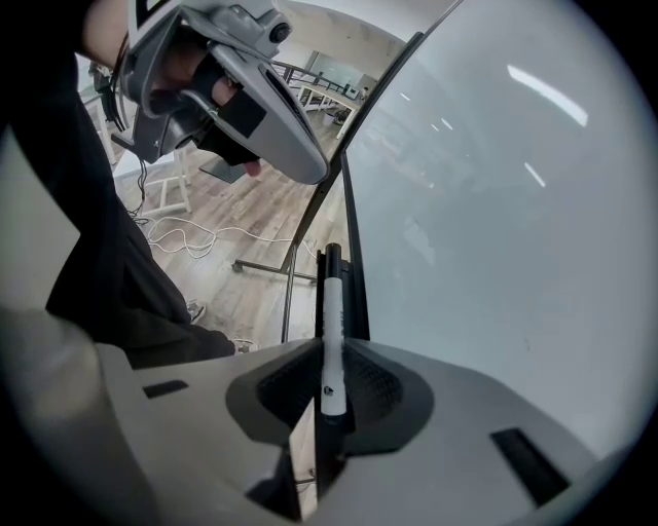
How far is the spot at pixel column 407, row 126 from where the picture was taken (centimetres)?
12.7 centimetres.
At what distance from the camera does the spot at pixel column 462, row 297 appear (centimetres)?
6.7 centimetres.
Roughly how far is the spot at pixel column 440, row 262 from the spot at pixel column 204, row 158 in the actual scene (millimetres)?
1891 millimetres.
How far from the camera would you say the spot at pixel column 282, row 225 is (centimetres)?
116.1 centimetres.
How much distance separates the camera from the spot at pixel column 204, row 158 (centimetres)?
104.8 centimetres.
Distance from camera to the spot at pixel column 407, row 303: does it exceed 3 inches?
Yes.
